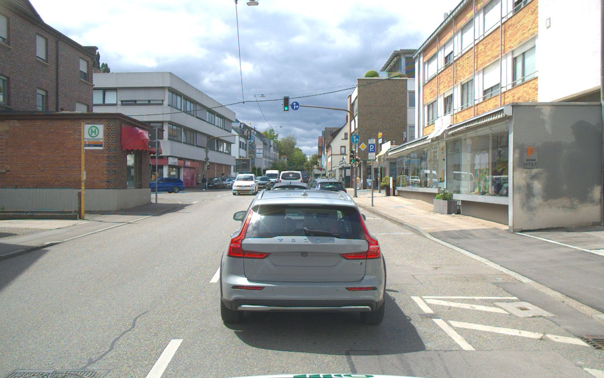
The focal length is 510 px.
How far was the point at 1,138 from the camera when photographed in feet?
75.2

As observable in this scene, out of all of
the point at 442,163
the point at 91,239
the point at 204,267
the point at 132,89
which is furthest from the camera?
the point at 132,89

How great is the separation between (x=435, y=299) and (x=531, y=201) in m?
8.37

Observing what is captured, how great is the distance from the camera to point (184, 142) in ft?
219

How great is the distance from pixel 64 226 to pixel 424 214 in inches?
518

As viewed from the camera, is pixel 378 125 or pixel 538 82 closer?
pixel 538 82

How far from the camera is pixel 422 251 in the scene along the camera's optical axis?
11751mm

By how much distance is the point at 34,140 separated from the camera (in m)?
22.9

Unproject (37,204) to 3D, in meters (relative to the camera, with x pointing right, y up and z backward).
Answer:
(-12.19, -0.82, -22.95)

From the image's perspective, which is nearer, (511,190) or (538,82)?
(511,190)

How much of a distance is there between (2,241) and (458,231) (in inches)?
481

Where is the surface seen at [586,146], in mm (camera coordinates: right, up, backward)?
(7784, 1056, -14148)

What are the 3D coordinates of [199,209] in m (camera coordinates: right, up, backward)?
(-5.33, -1.11, -25.12)

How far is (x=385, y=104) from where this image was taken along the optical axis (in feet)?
171

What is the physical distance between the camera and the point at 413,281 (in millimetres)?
8366

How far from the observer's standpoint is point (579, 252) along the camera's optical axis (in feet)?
34.3

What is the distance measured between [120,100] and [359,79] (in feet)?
87.2

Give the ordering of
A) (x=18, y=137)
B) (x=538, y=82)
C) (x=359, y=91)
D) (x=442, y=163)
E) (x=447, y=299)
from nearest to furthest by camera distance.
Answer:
(x=447, y=299) → (x=538, y=82) → (x=18, y=137) → (x=442, y=163) → (x=359, y=91)

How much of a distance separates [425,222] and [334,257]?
491 inches

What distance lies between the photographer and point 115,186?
23.0m

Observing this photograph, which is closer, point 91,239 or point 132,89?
point 91,239

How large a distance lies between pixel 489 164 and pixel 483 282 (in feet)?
35.5

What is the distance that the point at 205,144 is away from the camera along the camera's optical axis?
71431 millimetres
